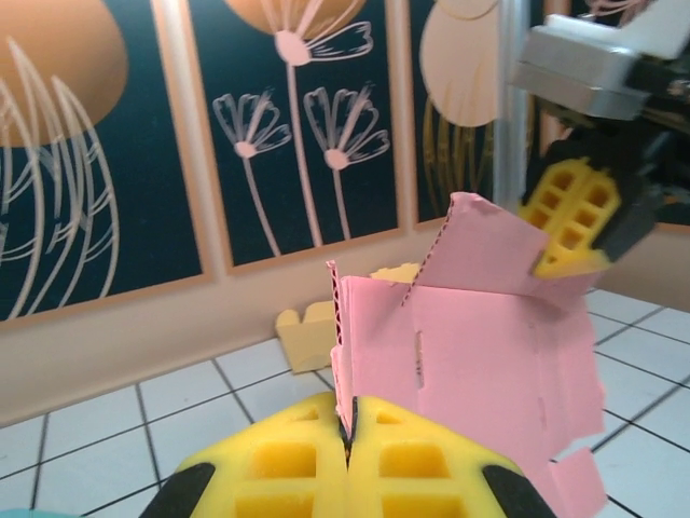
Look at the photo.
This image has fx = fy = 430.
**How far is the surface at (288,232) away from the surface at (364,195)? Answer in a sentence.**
The straight-line distance between the surface at (288,232) and the surface at (364,195) is 15.0 centimetres.

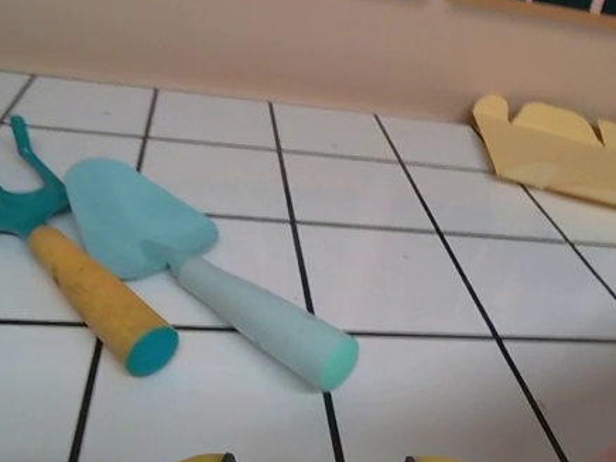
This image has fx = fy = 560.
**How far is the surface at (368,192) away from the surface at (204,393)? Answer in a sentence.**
The straight-line distance between the surface at (368,192) and the surface at (204,393) is 21.6 centimetres.

